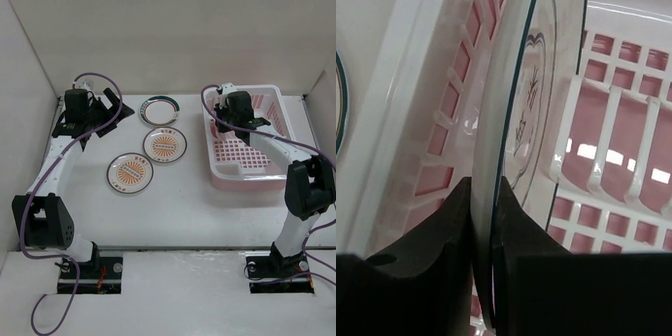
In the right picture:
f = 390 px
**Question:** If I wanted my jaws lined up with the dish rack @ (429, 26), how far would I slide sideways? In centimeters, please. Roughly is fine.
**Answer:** About 2 centimeters left, I think.

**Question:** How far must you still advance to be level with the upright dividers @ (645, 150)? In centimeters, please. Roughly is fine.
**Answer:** Approx. 8 centimeters.

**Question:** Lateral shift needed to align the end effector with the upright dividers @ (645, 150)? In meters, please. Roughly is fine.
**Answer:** Roughly 0.11 meters right.

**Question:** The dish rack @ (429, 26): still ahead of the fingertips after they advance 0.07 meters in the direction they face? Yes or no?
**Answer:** No

